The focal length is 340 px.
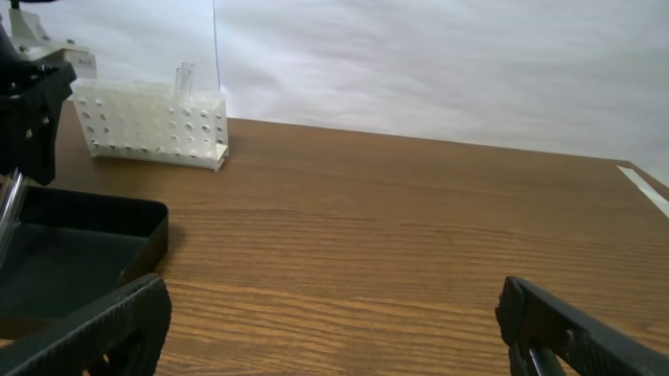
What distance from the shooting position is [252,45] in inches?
22.03

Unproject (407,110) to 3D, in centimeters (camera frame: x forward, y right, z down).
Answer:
(62.0, 13.5, -14.7)

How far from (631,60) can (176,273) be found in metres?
0.746

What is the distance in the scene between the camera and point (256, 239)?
0.367 m

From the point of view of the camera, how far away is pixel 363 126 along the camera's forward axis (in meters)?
0.640

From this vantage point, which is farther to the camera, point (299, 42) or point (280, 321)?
point (299, 42)

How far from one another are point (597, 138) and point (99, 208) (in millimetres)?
800

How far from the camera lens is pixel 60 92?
26.7cm

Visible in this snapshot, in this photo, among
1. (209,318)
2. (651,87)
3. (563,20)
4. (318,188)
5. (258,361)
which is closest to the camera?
(258,361)

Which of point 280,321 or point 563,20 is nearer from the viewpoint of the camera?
point 280,321

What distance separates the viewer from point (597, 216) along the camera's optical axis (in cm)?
48.3

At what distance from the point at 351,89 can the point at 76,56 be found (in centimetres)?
39.5

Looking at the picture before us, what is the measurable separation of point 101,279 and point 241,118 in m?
0.395

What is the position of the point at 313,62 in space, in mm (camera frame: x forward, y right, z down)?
(575, -33, -217)

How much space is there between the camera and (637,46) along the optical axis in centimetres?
55.1

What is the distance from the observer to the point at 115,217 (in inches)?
13.29

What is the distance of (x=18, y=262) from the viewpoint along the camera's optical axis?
30.6 centimetres
